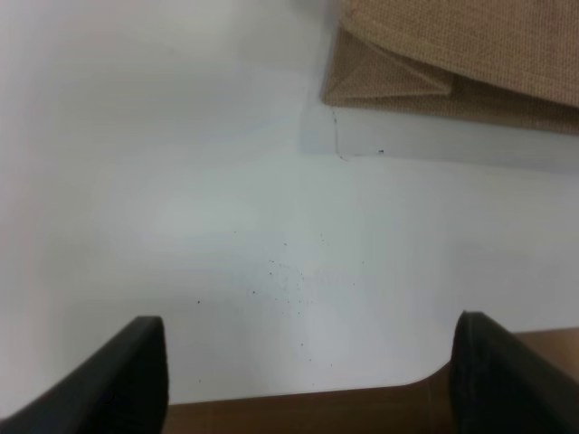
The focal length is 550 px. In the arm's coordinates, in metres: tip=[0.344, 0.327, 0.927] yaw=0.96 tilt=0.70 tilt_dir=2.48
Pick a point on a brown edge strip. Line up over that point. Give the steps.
Brown edge strip: at (298, 410)
Where the gripper would land: (283, 376)
Gap right in the picture ≈ 0.009 m
Gap up in the picture ≈ -0.019 m
Picture right, in the arm's axes = (cos(yaw), sin(yaw)) = (cos(0.96), sin(0.96)) = (0.574, 0.819)
Picture up, in the arm's axes = (-sin(yaw), cos(yaw)) = (-0.819, 0.574)
Move = gap right × picture right + gap up × picture up = 0.009 × (0.574, 0.819) + (-0.019) × (-0.819, 0.574) = (0.021, -0.004) m
New position = tip + move = (0.344, 0.327) + (0.021, -0.004) = (0.365, 0.323) m
Length of the move = √(0.021² + (-0.004)²) = 0.021 m
Already lined up (within 0.02 m)? 0.021 ≥ 0.02, so no
